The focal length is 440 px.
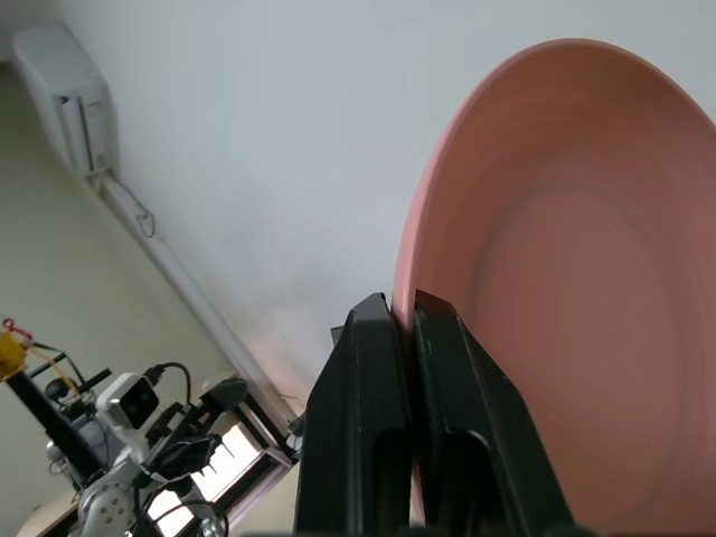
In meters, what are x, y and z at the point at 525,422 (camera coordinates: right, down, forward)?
(0.026, 0.023, 0.066)

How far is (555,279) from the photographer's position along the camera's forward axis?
0.151m

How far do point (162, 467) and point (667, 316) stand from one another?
48.9 cm

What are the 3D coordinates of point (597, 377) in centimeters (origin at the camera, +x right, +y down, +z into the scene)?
(8.7, 3.9, 15.5)

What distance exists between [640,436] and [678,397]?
0.026m

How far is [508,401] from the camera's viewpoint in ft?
0.223

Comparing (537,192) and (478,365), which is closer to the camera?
(478,365)

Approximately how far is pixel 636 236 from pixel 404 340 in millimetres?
139

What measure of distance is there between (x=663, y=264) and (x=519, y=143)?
0.294 ft

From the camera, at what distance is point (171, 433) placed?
0.478 m

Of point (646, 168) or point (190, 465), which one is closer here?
point (646, 168)

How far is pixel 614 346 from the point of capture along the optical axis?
0.162 metres

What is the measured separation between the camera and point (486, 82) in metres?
0.106

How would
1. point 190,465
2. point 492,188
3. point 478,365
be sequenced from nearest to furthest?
1. point 478,365
2. point 492,188
3. point 190,465

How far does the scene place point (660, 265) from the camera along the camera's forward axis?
175 mm

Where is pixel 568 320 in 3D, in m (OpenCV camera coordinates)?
(0.075, 0.018, 0.152)

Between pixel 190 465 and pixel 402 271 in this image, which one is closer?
pixel 402 271

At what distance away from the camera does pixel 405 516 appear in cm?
6.5

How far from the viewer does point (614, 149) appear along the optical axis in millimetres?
158

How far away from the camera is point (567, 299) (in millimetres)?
153

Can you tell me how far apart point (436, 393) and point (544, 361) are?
0.089 meters

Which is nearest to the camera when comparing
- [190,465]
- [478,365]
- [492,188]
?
[478,365]
